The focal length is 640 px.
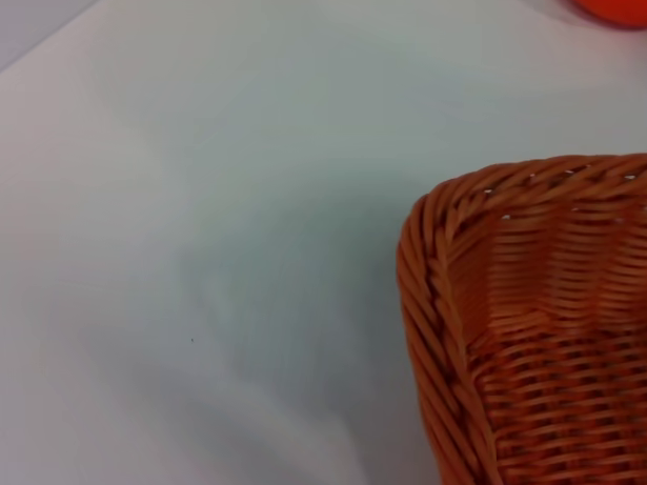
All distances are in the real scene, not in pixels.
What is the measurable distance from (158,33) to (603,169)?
26.2 centimetres

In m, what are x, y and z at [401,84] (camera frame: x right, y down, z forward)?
(0.045, -0.092, 0.373)

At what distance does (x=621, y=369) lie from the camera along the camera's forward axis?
0.954 feet

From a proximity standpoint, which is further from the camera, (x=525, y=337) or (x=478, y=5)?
(x=478, y=5)

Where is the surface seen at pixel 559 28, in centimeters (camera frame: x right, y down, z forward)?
(14.5, -13.2, 40.0)

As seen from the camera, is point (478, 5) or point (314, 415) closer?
point (314, 415)

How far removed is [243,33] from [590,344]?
0.259 metres

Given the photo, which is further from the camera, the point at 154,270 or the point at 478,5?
the point at 478,5

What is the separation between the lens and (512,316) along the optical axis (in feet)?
0.974

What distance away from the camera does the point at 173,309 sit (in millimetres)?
299

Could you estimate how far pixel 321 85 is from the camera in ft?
1.216

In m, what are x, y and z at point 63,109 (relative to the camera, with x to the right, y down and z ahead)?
(-0.141, -0.072, 0.350)

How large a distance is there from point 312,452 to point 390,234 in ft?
0.374

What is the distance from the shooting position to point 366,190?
0.336 meters

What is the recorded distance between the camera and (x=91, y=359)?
284 millimetres

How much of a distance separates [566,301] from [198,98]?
0.725ft

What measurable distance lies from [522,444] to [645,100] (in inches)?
8.66

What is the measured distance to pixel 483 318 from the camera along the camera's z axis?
0.293 m

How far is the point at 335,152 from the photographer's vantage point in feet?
1.141

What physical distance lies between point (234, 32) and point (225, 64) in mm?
26

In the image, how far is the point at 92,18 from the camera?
1.228 feet
